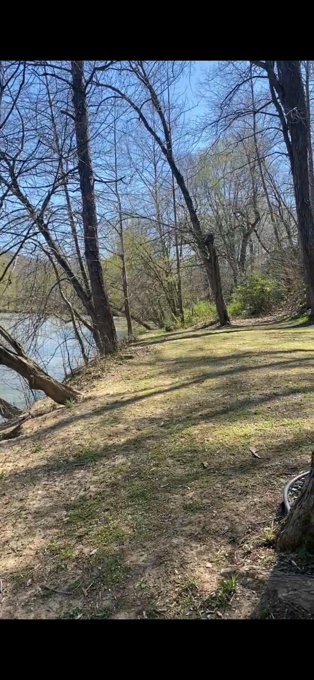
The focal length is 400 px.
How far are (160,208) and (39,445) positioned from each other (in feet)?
48.9

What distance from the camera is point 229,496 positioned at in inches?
93.3

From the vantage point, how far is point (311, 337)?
7.54 metres

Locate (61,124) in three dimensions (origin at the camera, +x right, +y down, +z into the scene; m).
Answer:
(-1.33, -3.01, 5.55)

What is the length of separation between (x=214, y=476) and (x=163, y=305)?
54.3 feet

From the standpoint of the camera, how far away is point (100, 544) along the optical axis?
214cm

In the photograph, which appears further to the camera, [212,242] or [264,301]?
[264,301]

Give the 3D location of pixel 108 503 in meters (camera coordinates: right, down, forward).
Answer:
(-0.32, 1.07, 2.59)

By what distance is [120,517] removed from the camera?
7.80ft

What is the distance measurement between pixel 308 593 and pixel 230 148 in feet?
45.4

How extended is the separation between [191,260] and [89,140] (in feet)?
35.7

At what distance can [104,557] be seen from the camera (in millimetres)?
2027

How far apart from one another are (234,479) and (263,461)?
0.27 meters

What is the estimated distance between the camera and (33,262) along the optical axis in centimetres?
704

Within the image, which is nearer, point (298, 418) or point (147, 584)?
point (147, 584)

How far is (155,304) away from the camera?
63.8 feet

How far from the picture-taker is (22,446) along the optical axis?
161 inches

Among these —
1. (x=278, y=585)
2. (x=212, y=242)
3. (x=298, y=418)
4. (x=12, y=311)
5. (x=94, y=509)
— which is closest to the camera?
(x=278, y=585)

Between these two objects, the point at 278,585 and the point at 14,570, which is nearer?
the point at 278,585

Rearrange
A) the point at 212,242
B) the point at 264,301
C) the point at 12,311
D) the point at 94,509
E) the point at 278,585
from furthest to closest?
the point at 264,301
the point at 212,242
the point at 12,311
the point at 94,509
the point at 278,585

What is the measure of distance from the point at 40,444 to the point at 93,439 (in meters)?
0.63

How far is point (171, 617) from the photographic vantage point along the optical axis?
1.54m

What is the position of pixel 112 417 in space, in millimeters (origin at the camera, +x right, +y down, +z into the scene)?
(-475, 831, 4277)
